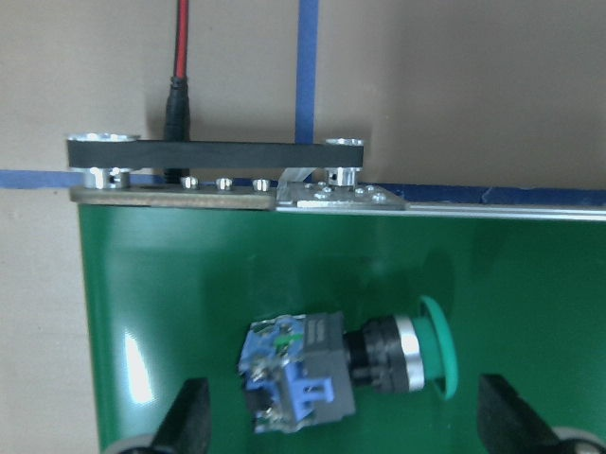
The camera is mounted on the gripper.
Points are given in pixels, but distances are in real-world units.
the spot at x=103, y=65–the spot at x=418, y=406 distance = 9 in
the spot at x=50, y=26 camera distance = 9 in
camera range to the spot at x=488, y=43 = 9 in
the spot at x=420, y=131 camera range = 10 in
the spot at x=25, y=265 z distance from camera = 10 in
